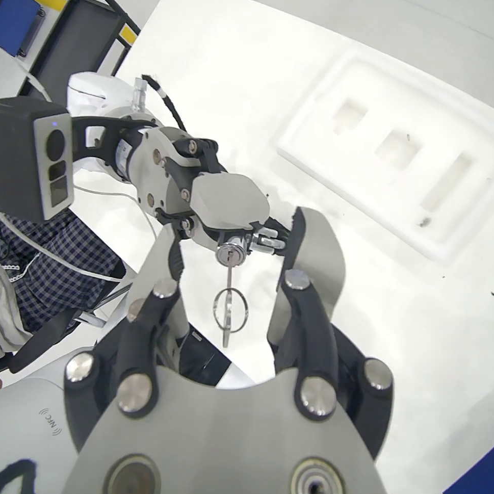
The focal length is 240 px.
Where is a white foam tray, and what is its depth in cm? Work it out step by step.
Location: (426, 244)
Edges: (361, 210), (448, 85)
Apparent size = sqrt((448 - 361)^2 + (210 - 85)^2) = 152 px
Physical size: about 23.6 cm
Distance = focal length * physical size / apparent size = 240 * 23.6 / 152 = 37.3 cm
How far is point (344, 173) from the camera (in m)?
0.38
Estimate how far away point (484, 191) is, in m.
0.32
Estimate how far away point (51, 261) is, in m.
0.64
